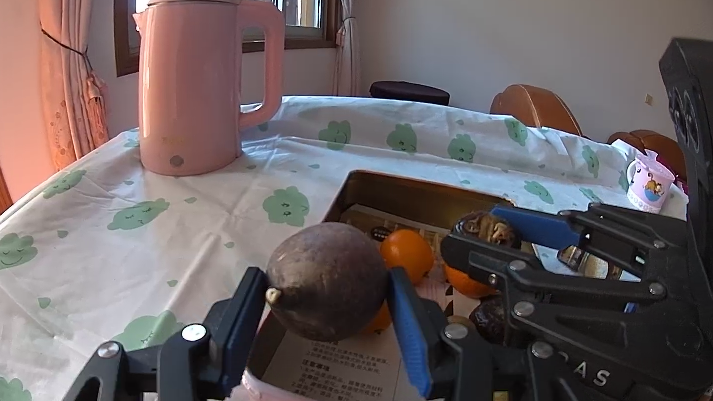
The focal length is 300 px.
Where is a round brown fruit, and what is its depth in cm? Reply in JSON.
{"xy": [329, 282], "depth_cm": 9.9}
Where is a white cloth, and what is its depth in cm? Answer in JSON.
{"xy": [137, 215], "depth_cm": 25.5}
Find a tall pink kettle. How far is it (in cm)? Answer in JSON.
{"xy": [201, 87], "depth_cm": 30.8}
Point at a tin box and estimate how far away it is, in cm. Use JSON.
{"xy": [384, 186], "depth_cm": 25.8}
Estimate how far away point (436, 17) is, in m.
2.041
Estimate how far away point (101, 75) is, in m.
0.711
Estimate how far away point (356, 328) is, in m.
0.103
